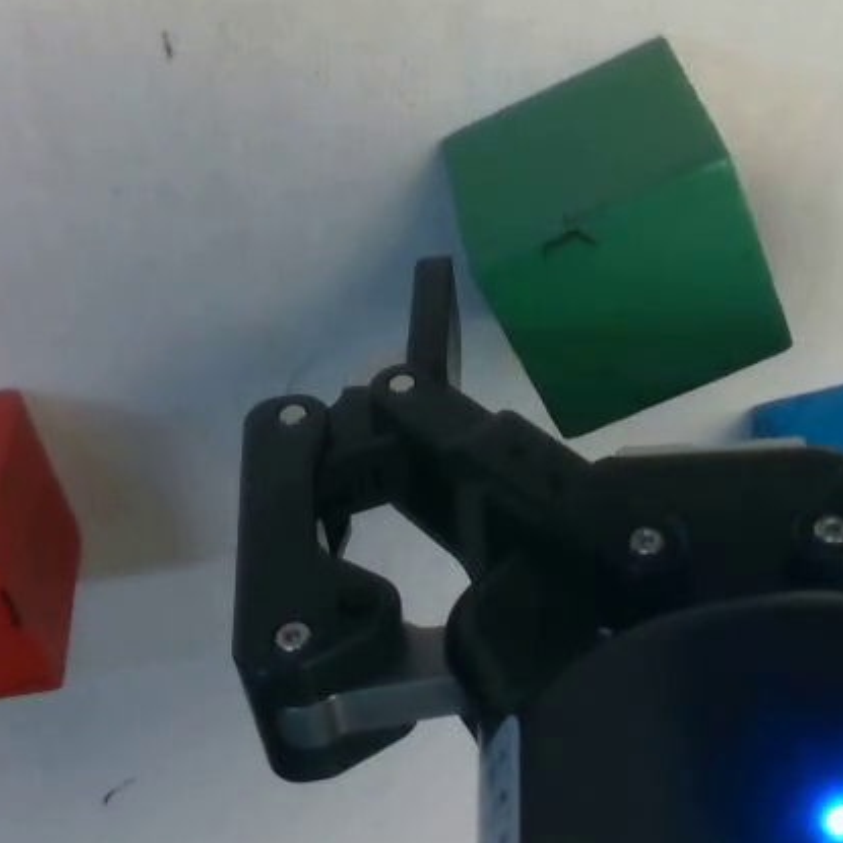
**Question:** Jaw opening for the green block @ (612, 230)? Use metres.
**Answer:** 0.050

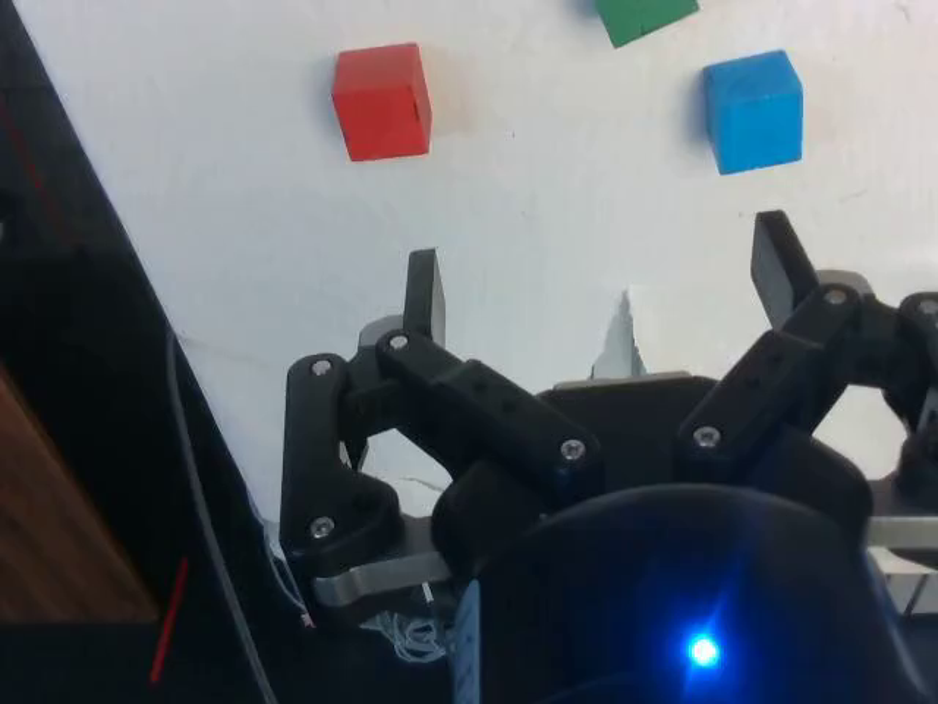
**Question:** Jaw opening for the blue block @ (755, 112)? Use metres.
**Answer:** 0.058

